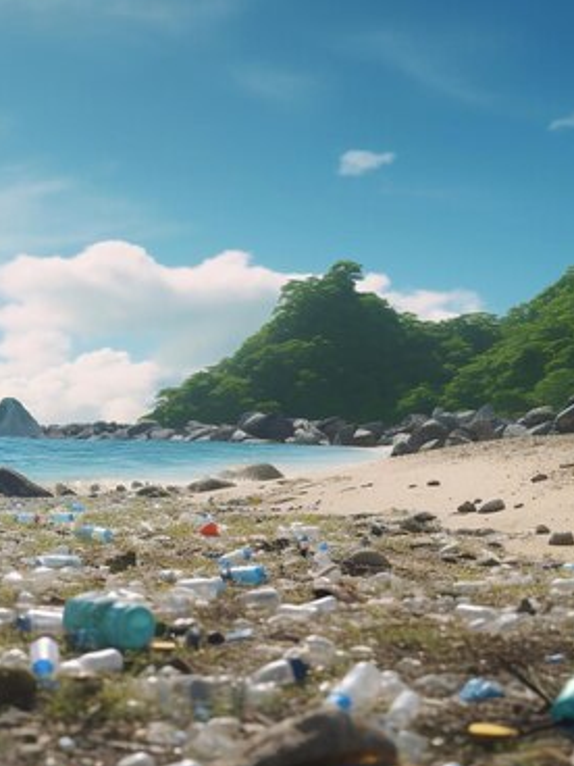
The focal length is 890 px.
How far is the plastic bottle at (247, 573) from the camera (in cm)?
551.6
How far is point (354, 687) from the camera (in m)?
2.913
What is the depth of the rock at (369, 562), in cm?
616.4
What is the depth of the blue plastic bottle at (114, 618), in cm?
356.2
